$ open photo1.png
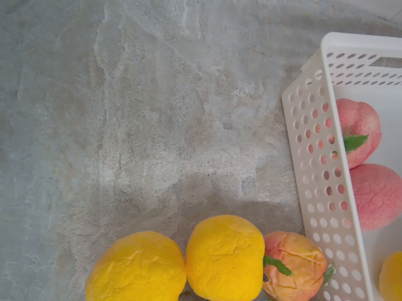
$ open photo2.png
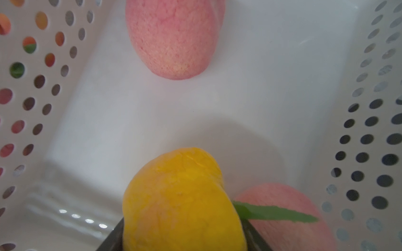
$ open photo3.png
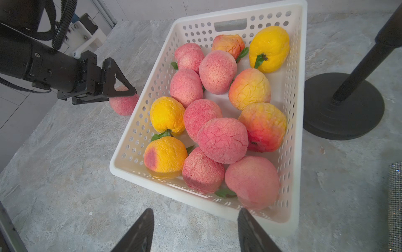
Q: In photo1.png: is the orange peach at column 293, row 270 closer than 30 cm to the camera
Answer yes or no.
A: yes
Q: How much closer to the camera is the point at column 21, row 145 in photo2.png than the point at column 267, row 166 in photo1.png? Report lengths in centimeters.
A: 17.7 cm
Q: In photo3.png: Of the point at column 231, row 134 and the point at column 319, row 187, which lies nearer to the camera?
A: the point at column 231, row 134
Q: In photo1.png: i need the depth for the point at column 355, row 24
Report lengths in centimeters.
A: 35.7 cm
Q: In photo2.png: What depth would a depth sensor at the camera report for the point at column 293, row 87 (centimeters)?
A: 17.9 cm
